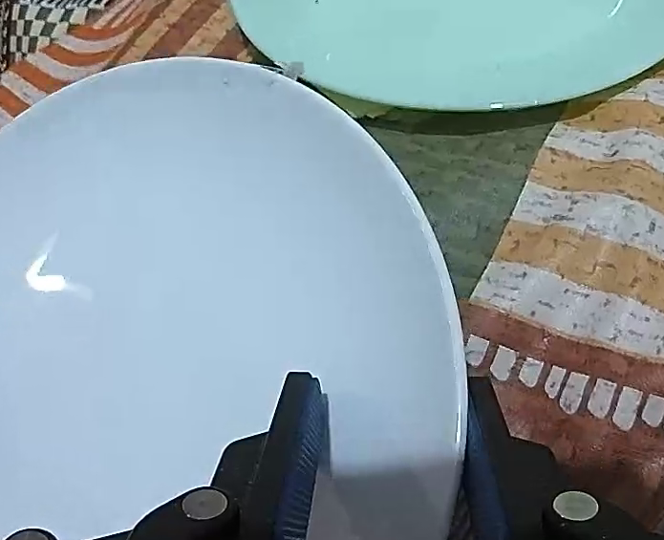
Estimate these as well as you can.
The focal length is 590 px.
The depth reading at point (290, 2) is 20.3 cm.
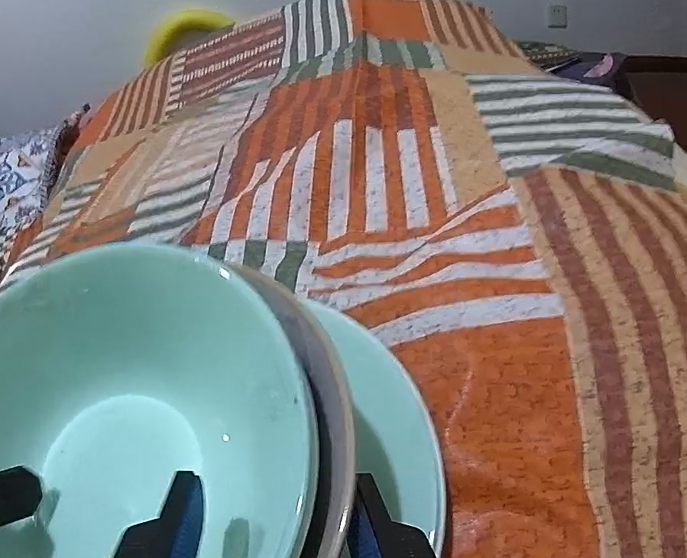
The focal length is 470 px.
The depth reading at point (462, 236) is 23.1 cm.
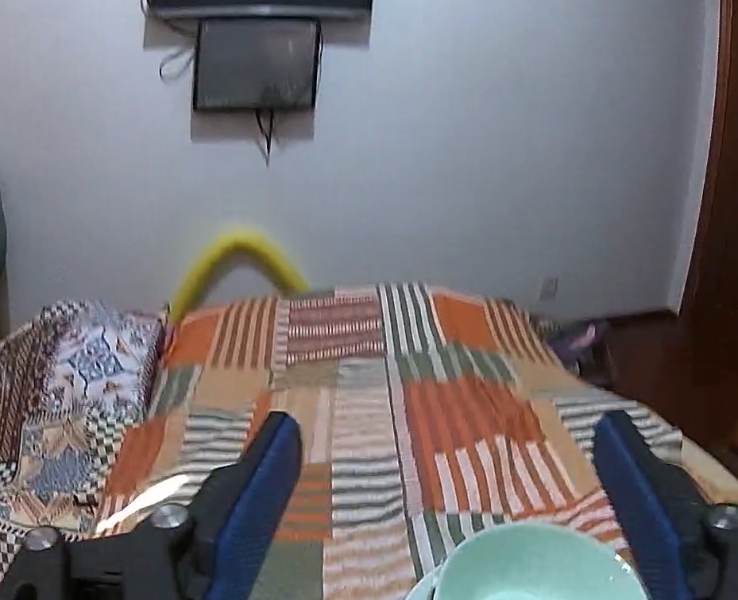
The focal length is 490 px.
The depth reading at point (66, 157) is 138.8 cm.
